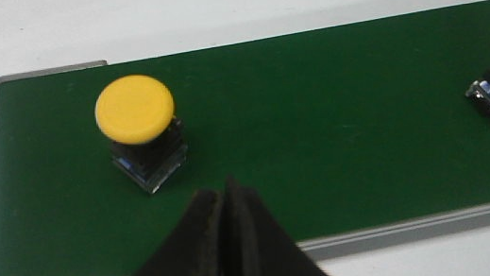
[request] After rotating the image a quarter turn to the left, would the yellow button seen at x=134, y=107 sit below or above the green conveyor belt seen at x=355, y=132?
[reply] Below
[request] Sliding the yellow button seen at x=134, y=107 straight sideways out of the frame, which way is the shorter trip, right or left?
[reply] Left
